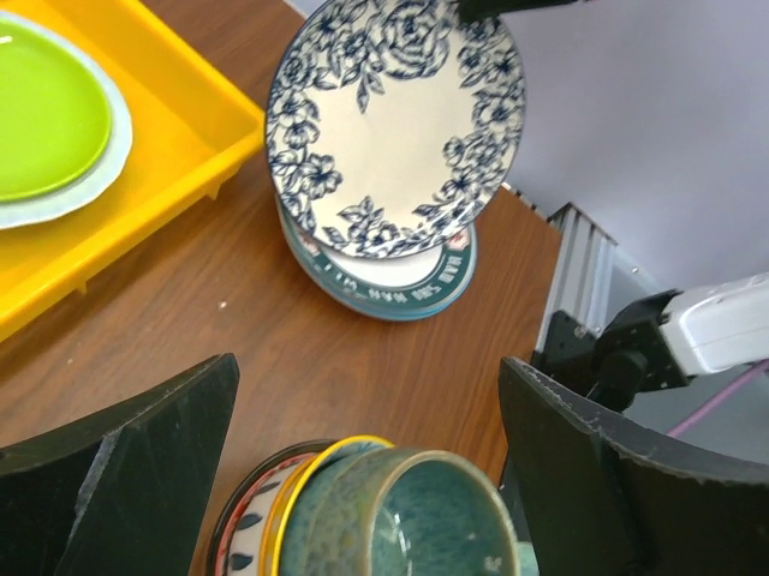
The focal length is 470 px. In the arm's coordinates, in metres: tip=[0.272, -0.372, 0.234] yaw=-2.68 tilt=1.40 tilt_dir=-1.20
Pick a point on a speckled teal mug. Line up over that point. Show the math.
Speckled teal mug: at (404, 510)
Going straight down, the gripper lands at: (229, 473)
Error right in the picture ≈ 0.088 m
Error up in the picture ≈ -0.026 m
Picture right, in the arm's axes = (cos(yaw), sin(yaw)) = (cos(-2.68), sin(-2.68)) = (-0.895, -0.445)
Picture up, in the arm's axes = (-sin(yaw), cos(yaw)) = (0.445, -0.895)
Move = error right · picture right + error up · picture up = 0.088 · (-0.895, -0.445) + (-0.026) · (0.445, -0.895) = (-0.090, -0.016) m
New position = tip + move = (0.272, -0.372) + (-0.090, -0.016) = (0.182, -0.388) m
Distance to move = √((-0.090)² + (-0.016)²) = 0.091 m
Lined up to begin with (within 0.02 m)? 0.091 ≥ 0.02, so no
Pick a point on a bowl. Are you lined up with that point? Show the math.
Bowl: at (356, 444)
Going straight down, the gripper lands at: (229, 473)
Error right in the picture ≈ 0.045 m
Error up in the picture ≈ 0.003 m
Picture right, in the arm's axes = (cos(yaw), sin(yaw)) = (cos(-2.68), sin(-2.68)) = (-0.895, -0.445)
Picture up, in the arm's axes = (-sin(yaw), cos(yaw)) = (0.445, -0.895)
Move = error right · picture right + error up · picture up = 0.045 · (-0.895, -0.445) + 0.003 · (0.445, -0.895) = (-0.039, -0.023) m
New position = tip + move = (0.272, -0.372) + (-0.039, -0.023) = (0.233, -0.395) m
Distance to move = √((-0.039)² + (-0.023)²) = 0.045 m
Lined up (within 0.02 m)? 0.045 ≥ 0.02, so no
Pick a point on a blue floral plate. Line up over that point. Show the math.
Blue floral plate: at (397, 105)
Going straight down, the gripper lands at: (229, 473)
Error right in the picture ≈ 0.059 m
Error up in the picture ≈ 0.258 m
Picture right, in the arm's axes = (cos(yaw), sin(yaw)) = (cos(-2.68), sin(-2.68)) = (-0.895, -0.445)
Picture up, in the arm's axes = (-sin(yaw), cos(yaw)) = (0.445, -0.895)
Move = error right · picture right + error up · picture up = 0.059 · (-0.895, -0.445) + 0.258 · (0.445, -0.895) = (0.062, -0.257) m
New position = tip + move = (0.272, -0.372) + (0.062, -0.257) = (0.334, -0.629) m
Distance to move = √(0.062² + (-0.257)²) = 0.264 m
Lined up to begin with (within 0.02 m)? 0.264 ≥ 0.02, so no
